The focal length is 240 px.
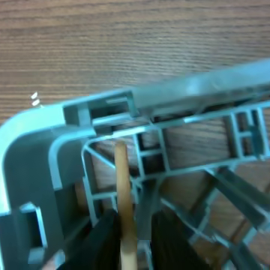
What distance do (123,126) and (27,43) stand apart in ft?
0.361

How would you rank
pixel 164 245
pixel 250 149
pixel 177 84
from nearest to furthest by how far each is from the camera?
pixel 164 245 → pixel 177 84 → pixel 250 149

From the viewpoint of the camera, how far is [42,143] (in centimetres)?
13.2

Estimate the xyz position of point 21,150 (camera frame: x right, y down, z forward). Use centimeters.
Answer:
(-5.4, 0.7, 11.5)

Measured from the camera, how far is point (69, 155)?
6.46 inches

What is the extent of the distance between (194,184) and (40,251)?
11.9 centimetres

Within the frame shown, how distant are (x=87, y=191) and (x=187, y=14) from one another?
159mm

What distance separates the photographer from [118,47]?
0.198 meters

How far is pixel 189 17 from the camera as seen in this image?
19.1cm

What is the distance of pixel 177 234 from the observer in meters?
0.072

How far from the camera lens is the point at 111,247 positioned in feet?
0.246

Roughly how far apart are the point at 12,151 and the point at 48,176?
0.118 ft

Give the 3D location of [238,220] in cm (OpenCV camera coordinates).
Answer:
(7.9, 6.5, 18.6)

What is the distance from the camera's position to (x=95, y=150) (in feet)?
0.644

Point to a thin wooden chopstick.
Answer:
(121, 186)

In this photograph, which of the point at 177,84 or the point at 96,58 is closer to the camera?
the point at 177,84

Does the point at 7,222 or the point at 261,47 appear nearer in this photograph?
the point at 7,222

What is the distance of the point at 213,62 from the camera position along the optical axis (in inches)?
7.47
